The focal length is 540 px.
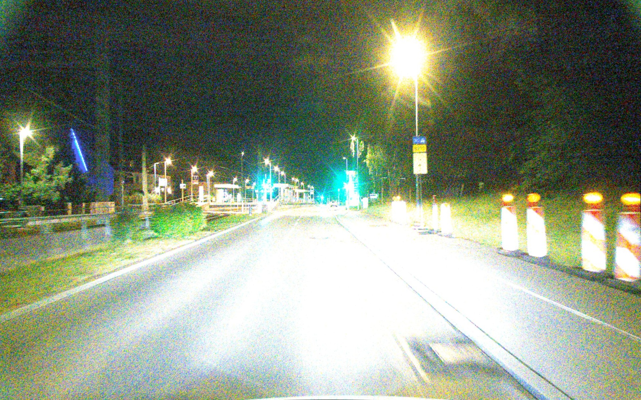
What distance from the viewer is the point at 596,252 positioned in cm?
948

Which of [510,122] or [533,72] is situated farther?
[510,122]

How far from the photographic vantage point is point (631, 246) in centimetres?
1023

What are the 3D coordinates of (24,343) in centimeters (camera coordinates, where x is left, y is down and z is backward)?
(322, 150, -577)

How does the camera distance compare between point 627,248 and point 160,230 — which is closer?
point 627,248

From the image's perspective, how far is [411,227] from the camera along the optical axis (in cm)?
2705

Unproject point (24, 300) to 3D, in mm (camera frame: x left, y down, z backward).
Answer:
(4198, 1386, -7524)

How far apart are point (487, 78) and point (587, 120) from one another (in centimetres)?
1329

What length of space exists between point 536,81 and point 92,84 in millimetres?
18760

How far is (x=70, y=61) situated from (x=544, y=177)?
57.5ft

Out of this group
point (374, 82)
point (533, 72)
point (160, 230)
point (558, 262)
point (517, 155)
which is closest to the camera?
point (558, 262)

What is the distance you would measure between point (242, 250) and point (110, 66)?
6435 millimetres

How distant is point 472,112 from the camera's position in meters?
42.7

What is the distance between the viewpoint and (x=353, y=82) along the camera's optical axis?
4332 centimetres

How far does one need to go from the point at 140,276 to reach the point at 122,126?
6.58 m

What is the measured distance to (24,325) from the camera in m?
6.56

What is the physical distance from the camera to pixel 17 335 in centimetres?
601

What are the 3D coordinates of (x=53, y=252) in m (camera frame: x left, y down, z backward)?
(5.88, 1.15, -11.67)

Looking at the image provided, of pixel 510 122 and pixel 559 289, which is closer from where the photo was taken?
pixel 559 289

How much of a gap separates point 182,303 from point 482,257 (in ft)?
25.8

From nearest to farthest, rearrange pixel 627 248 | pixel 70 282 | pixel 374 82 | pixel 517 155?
pixel 627 248
pixel 70 282
pixel 517 155
pixel 374 82

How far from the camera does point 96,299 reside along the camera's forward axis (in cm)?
820

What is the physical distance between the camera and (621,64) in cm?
2244
